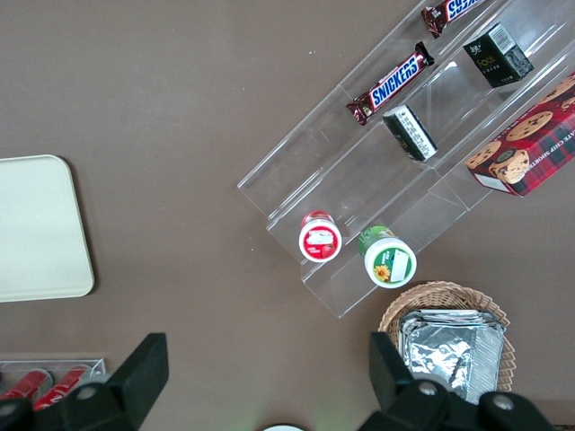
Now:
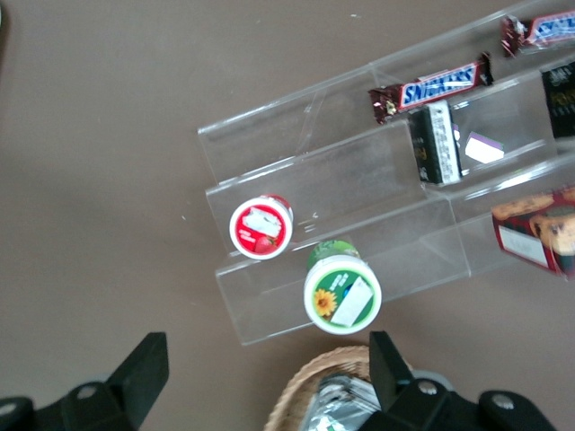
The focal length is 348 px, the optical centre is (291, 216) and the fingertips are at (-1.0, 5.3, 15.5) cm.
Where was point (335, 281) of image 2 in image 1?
[383, 257]
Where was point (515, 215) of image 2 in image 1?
[479, 163]
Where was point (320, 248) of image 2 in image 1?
[363, 237]
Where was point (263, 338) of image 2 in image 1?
[350, 307]
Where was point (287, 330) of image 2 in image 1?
[364, 297]
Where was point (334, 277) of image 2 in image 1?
[381, 255]
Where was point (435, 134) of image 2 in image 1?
[406, 129]
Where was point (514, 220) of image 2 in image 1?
[480, 168]
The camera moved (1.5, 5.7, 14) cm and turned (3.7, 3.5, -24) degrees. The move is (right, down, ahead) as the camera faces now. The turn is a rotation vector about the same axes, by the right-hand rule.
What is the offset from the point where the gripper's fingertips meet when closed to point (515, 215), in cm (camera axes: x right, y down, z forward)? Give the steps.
Match in image 1: (479, 163)
Lens distortion: small
Without the rotation = (479, 163) rotated by (-3.7, -3.5, 24) degrees = (453, 260)
Parallax in x = 453 − 515 = -62 px
Pixels from centre = 453 − 291 = 162 px
Depth = (focal length × move right − pixels from centre × move ahead) / parallax = (348 × 1.5 − 162 × 14) / (-62) = (522 − 2268) / (-62) = -1746 / (-62) = 28.2 cm
Right of the camera ≈ 18.4 cm
Down from the camera ≈ -0.1 cm
Offset = (right, down, depth) − fingertips = (18.4, -0.1, 28.2) − (-1.0, 5.3, 15.5) = (19.4, -5.4, 12.7) cm
Between the fingers? no
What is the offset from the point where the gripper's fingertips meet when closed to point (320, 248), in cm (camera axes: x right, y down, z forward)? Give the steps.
Match in image 1: (363, 237)
Lens distortion: small
Without the rotation = (363, 237) rotated by (-3.7, -3.5, 24) degrees = (323, 282)
Parallax in y = 282 − 248 = 34 px
Pixels from centre = 282 − 216 = 66 px
Depth = (focal length × move down − pixels from centre × move ahead) / parallax = (348 × 5.7 − 66 × 14) / 34 = (1983.6 − 924) / 34 = 1059.6 / 34 = 31.2 cm
Right of the camera = (x − centre x) × depth / focal length = (320 − 291) × 31.2 / 348 = 2.6 cm
Down from the camera = (y − centre y) × depth / focal length = (248 − 216) × 31.2 / 348 = 2.9 cm
Offset = (right, down, depth) − fingertips = (2.6, 2.9, 31.2) − (-1.0, 5.3, 15.5) = (3.6, -2.4, 15.7) cm
Between the fingers? no
